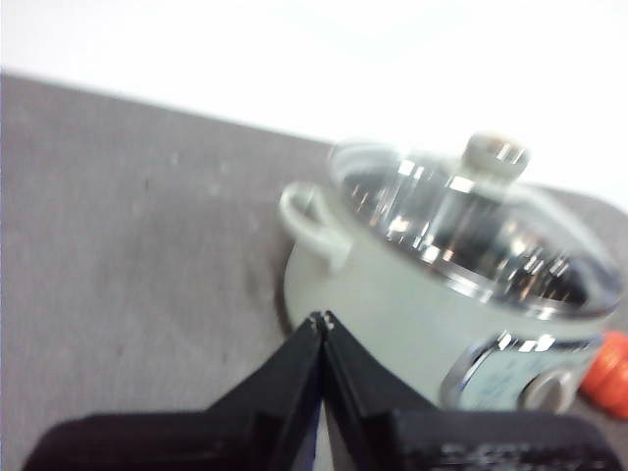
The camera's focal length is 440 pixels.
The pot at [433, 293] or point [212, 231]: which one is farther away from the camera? Point [212, 231]
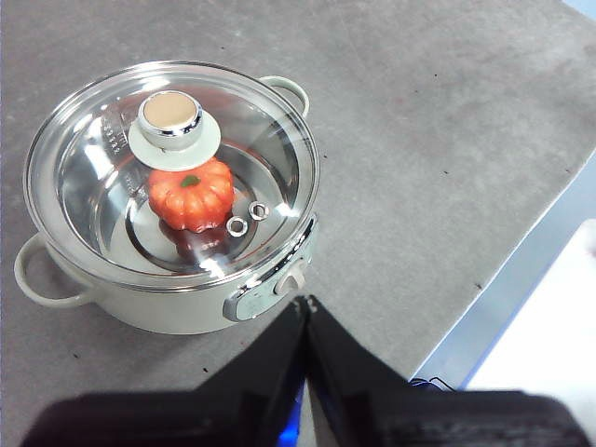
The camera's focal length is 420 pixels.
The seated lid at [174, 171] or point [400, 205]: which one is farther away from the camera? Point [400, 205]
